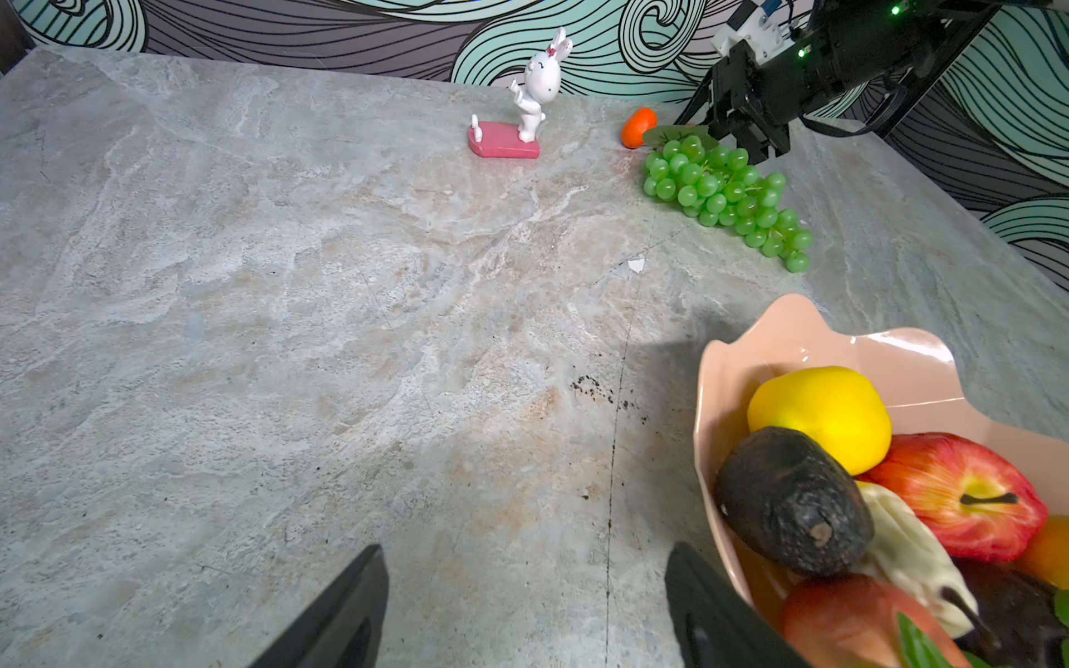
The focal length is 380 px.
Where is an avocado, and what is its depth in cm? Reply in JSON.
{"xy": [792, 506], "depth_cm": 14.1}
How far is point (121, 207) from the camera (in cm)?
28.5
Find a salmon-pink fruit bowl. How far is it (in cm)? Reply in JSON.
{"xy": [903, 358], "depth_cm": 25.7}
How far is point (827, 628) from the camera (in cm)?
13.3
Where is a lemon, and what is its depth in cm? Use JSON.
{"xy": [825, 402], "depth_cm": 20.0}
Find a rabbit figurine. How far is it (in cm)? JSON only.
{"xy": [540, 89], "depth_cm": 36.5}
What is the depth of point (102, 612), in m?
0.165
